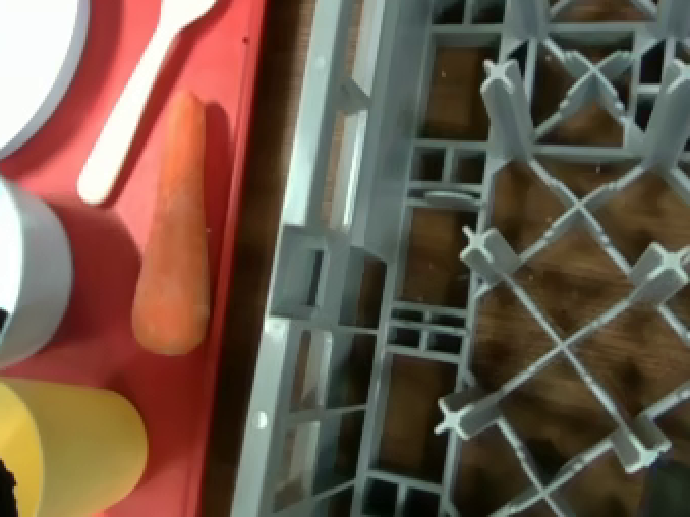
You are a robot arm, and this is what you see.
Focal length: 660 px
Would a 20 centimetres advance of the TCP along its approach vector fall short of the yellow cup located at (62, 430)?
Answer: no
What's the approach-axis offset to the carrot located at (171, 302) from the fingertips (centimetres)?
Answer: about 18.9 centimetres
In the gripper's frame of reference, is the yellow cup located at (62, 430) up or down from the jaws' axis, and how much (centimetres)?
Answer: down 10.8 centimetres
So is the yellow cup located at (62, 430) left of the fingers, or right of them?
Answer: left
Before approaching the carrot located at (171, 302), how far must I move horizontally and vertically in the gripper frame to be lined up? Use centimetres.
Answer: left 7.0 centimetres; down 7.6 centimetres
